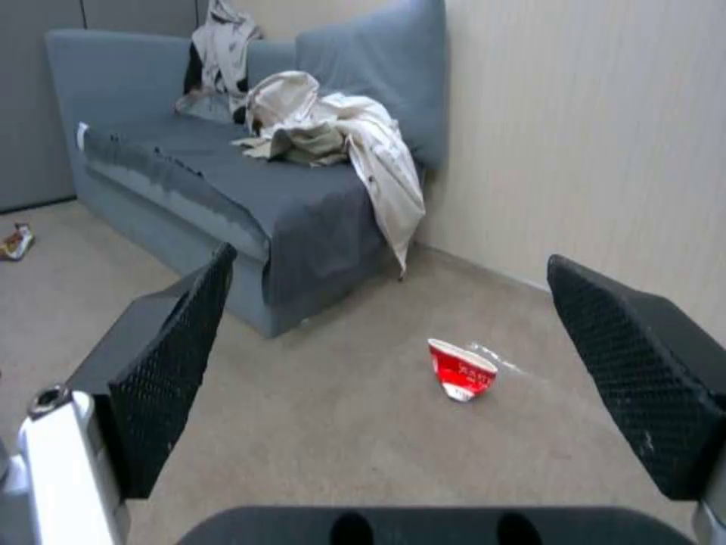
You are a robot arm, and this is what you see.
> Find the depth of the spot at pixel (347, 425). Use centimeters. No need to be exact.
75 cm
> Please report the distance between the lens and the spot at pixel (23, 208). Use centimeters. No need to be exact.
160 cm
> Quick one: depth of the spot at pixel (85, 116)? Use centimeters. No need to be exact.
153 cm
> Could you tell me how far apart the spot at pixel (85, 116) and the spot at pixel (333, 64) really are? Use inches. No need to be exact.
42 in
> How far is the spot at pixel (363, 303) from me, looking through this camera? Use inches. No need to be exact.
44 in
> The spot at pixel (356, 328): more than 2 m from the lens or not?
No
